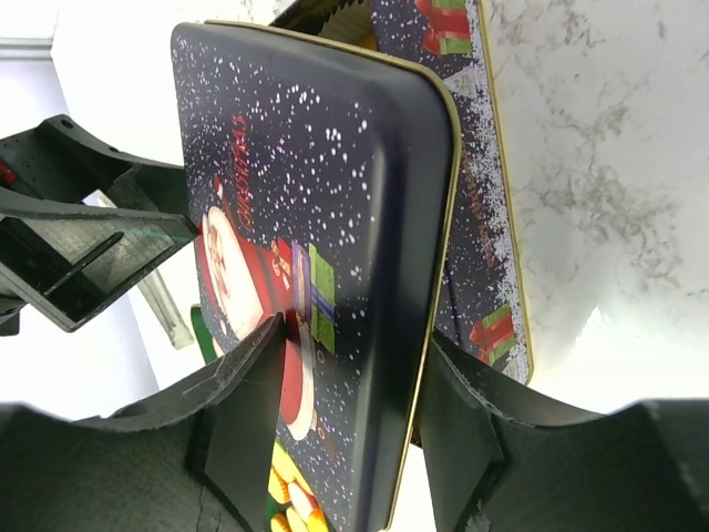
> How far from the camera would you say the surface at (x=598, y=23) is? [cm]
12.9cm.
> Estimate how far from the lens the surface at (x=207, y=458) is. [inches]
2.7in.
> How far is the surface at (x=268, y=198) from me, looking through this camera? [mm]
138mm.
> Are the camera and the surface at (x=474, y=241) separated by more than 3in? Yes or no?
Yes.
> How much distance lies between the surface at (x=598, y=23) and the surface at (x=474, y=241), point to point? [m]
0.074m.
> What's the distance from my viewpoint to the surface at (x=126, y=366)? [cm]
88.2cm.
